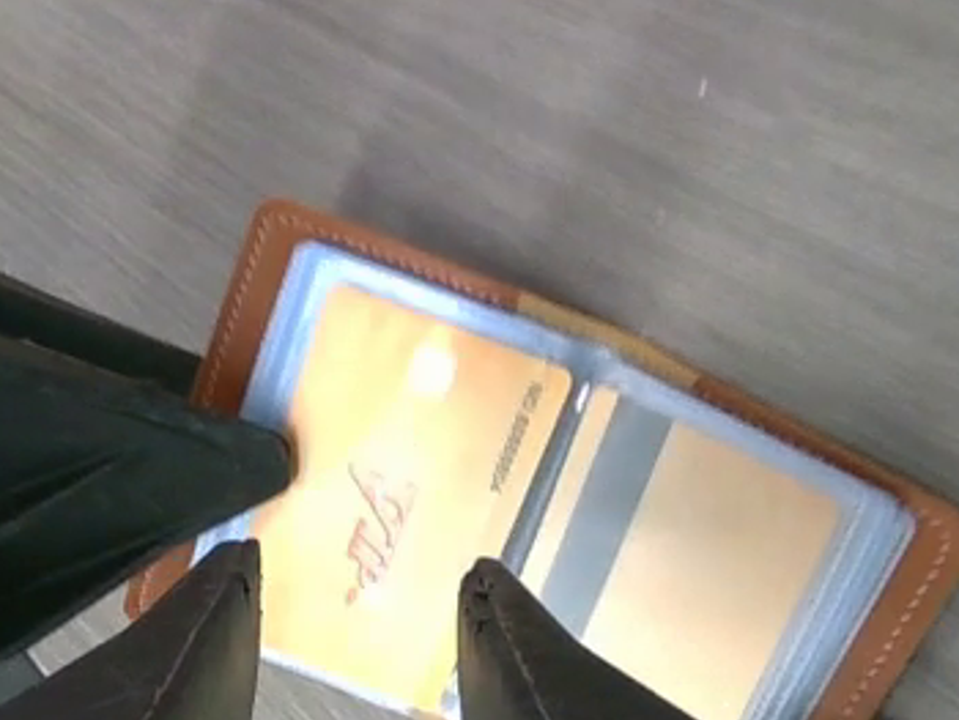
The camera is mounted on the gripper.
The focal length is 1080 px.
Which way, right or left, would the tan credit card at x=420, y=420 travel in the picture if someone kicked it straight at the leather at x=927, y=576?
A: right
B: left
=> A
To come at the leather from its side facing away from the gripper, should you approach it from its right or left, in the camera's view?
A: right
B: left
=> A
